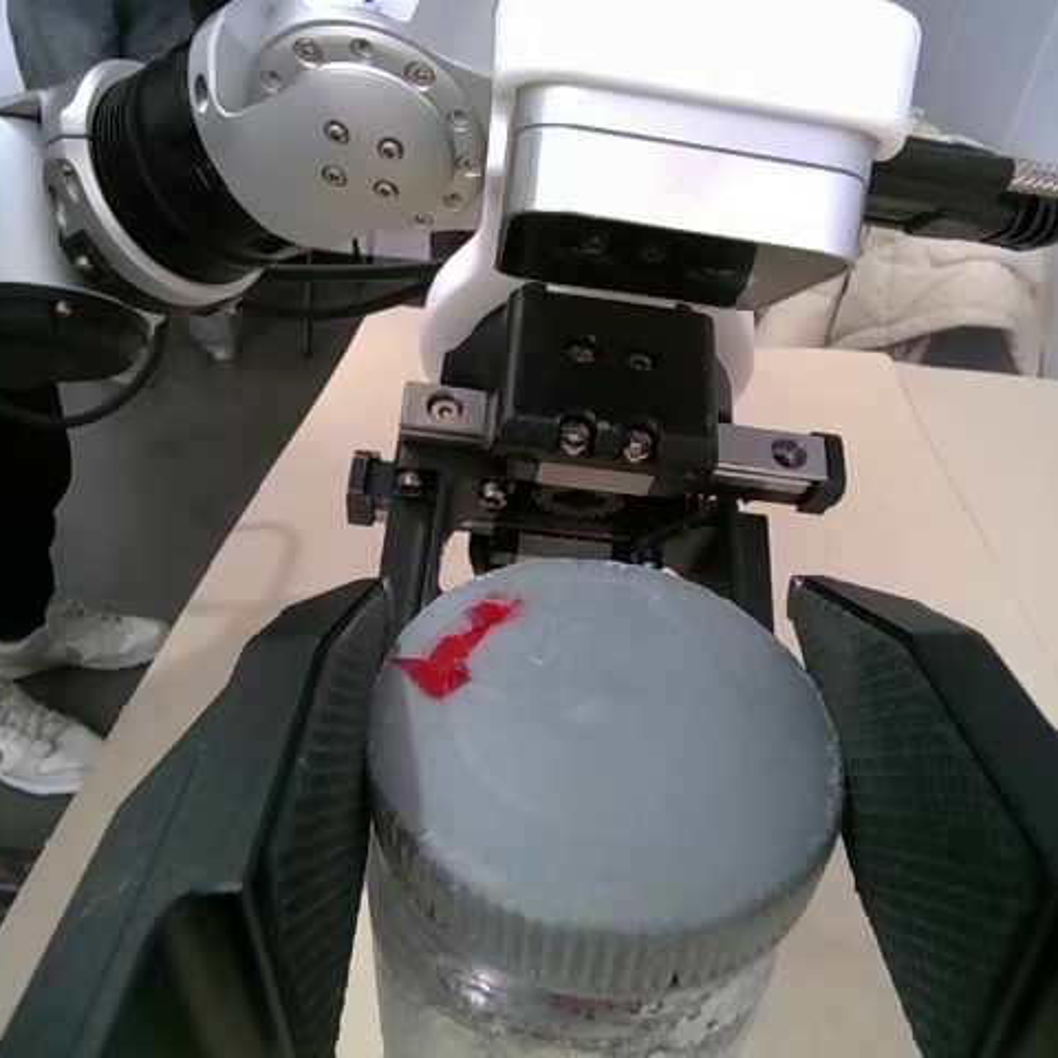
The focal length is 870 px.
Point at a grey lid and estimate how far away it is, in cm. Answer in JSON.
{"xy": [609, 761], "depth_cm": 8.1}
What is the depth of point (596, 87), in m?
0.092
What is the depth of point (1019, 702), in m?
0.069
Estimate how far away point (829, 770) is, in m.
0.083
